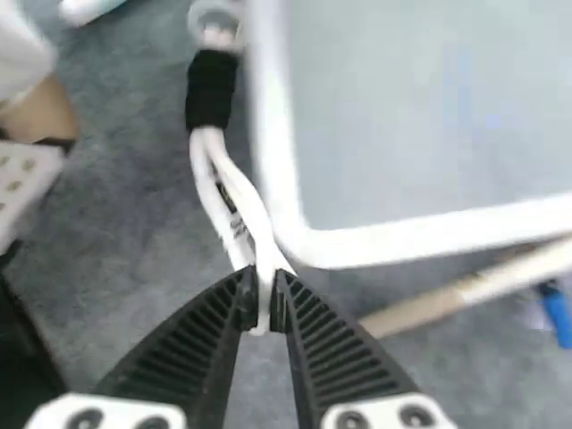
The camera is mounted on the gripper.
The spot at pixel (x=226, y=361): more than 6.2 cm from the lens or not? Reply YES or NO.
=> YES.
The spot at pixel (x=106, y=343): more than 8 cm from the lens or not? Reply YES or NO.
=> YES.
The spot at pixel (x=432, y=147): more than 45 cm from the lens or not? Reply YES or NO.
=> NO.
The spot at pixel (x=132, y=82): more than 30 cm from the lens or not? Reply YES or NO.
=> NO.
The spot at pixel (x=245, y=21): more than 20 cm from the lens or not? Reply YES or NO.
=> NO.
